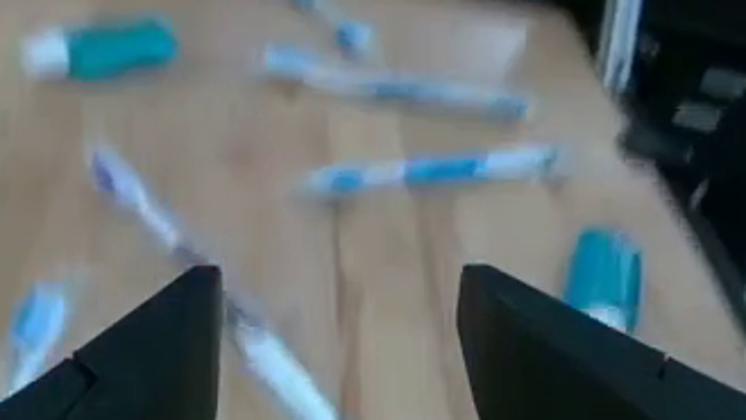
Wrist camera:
Which direction, right or left, in the image should the white-capped blue tube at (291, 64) be carried to place it onto the small blue bottle at (98, 51)?
left

If the robot exchanged the positions of the white-capped blue tube and the small blue bottle at (98, 51), would the small blue bottle at (98, 51) appear on the right or left of the white-capped blue tube?
right

